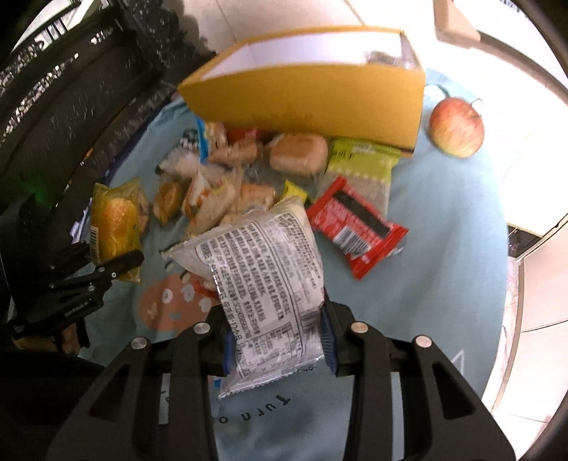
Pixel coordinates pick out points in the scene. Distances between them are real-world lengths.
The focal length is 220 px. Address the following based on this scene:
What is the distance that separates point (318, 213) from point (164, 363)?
0.177 metres

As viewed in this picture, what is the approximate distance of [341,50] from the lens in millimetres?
291

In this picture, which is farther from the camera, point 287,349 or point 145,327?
point 145,327

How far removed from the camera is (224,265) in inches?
3.68

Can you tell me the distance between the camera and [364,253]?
0.181 m

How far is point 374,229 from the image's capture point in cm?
17.9

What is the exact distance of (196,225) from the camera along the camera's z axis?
0.747 feet

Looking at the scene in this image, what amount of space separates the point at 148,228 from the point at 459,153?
17.73 inches

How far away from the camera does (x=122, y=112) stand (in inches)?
14.66

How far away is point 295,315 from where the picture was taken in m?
0.097

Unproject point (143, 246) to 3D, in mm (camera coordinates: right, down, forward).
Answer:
(-212, 22, 283)

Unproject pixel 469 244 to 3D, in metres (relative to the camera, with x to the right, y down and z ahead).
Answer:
(0.194, 0.013, 0.164)

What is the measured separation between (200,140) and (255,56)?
301 mm

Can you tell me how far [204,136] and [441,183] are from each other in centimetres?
29.3

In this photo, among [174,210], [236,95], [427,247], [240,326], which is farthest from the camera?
[174,210]

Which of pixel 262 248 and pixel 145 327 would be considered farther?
pixel 145 327

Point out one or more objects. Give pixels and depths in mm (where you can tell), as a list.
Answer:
- apple (457,128)
- white packet (259,270): 97 mm

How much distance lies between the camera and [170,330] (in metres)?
0.213
